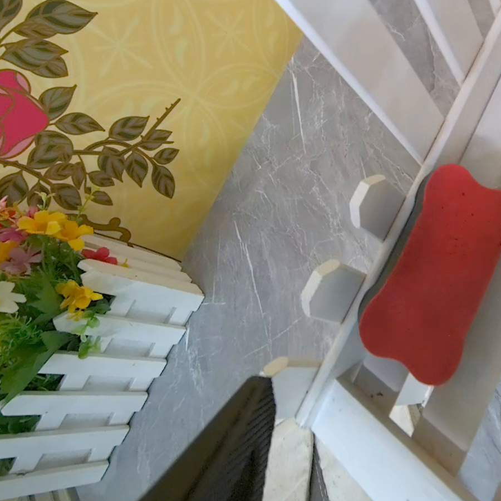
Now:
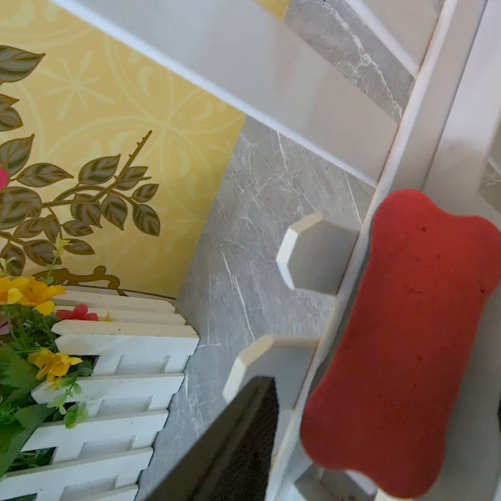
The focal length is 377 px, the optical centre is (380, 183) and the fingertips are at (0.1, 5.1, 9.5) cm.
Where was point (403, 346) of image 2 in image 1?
[440, 276]
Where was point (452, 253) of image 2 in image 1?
[482, 214]
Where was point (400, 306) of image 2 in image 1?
[440, 246]
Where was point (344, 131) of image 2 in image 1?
[411, 115]
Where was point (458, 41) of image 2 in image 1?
[495, 62]
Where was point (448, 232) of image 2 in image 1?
[480, 199]
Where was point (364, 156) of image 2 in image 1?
[419, 138]
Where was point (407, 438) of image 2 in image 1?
[437, 341]
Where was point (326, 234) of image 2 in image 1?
[386, 191]
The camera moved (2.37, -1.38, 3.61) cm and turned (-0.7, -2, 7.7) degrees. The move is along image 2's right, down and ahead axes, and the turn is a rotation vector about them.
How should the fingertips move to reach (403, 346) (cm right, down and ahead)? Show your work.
Match in image 1: (440, 276)
Lens distortion: small
Without the rotation = (440, 276) rotated by (0.7, 2, -7.7) degrees = (465, 262)
Shift in y = 262 − 346 = -84 px
Pixels from centre = 262 − 183 = 79 px
Depth = (focal length × move down − pixels from centre × move ahead) / shift = (377 × (-1.38) − 79 × 3.61) / (-84) = (-520.26 − 285.19) / (-84) = -805.45 / (-84) = 9.6 cm
Right of the camera ≈ 0.6 cm
Down from the camera ≈ 3.9 cm
From the fingertips = (right, down, depth) − fingertips = (0.6, 3.9, 9.6) − (0.1, 5.1, 9.5) = (0.5, -1.2, 0.1) cm
Between the fingers? maybe
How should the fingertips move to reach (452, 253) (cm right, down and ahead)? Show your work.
Match in image 1: (482, 214)
Lens distortion: small
Without the rotation = (482, 214) rotated by (0.7, 2, -7.7) degrees = (499, 195)
Shift in y = 195 − 253 = -58 px
Pixels from centre = 195 − 183 = 12 px
Depth = (focal length × move down − pixels from centre × move ahead) / shift = (377 × (-1.38) − 12 × 3.61) / (-58) = (-520.26 − 43.32) / (-58) = -563.58 / (-58) = 9.7 cm
Right of the camera = (x − centre x) × depth / focal length = (452 − 380) × 9.7 / 377 = 1.9 cm
Down from the camera = (y − centre y) × depth / focal length = (253 − 183) × 9.7 / 377 = 1.8 cm
From the fingertips = (right, down, depth) − fingertips = (1.9, 1.8, 9.7) − (0.1, 5.1, 9.5) = (1.8, -3.3, 0.2) cm
Between the fingers? no
